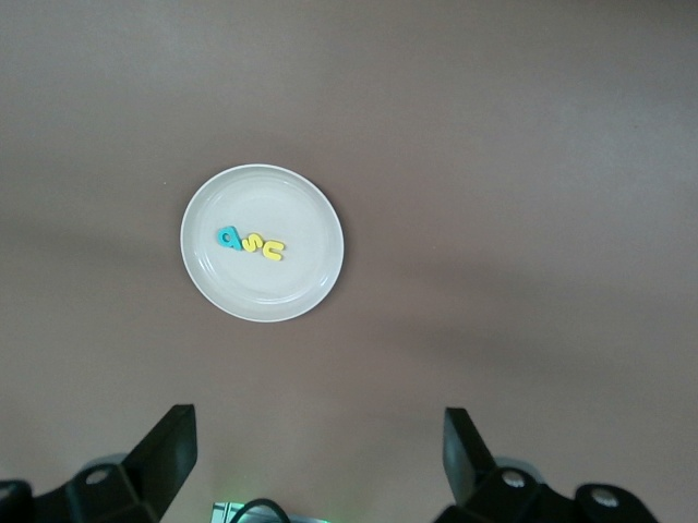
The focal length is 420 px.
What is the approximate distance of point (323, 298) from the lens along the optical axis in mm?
534

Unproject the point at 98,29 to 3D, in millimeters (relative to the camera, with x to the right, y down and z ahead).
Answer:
(-285, -263, 470)

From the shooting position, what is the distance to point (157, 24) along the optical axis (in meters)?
0.47

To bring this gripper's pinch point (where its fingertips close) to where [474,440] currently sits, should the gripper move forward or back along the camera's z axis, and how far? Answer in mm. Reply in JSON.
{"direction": "back", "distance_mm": 41}

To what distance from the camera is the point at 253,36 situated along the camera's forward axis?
472mm

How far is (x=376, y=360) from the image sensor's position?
23.09 inches

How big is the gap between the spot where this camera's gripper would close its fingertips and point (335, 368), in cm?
43.6

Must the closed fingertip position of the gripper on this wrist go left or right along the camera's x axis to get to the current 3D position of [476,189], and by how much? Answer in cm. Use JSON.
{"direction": "right", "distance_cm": 16.4}

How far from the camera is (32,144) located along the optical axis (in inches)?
19.86

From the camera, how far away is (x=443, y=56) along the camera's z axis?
1.570 feet

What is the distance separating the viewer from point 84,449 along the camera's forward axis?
0.63 m

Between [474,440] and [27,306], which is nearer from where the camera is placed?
[474,440]

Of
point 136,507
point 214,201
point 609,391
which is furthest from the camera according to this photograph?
point 609,391

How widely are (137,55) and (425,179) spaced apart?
1.192 ft

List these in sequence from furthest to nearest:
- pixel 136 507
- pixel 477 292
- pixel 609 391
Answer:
pixel 609 391 → pixel 477 292 → pixel 136 507

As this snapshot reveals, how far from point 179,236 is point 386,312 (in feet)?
0.94

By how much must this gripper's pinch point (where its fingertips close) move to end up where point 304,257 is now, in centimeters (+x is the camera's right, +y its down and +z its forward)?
(-4.9, -6.7, 37.6)

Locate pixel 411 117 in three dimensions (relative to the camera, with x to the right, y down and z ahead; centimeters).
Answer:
(7.1, -17.3, 49.7)

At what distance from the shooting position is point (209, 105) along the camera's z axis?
1.617 ft

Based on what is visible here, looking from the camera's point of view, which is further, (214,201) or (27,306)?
(27,306)

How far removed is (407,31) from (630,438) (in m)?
0.65

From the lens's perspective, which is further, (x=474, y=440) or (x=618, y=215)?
(x=618, y=215)

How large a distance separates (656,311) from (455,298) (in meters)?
0.28

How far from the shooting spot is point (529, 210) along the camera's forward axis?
1.733 feet

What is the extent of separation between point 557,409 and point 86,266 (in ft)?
2.23

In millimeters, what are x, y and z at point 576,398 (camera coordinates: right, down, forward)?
(323, 195, 602)

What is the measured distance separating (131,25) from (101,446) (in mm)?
581
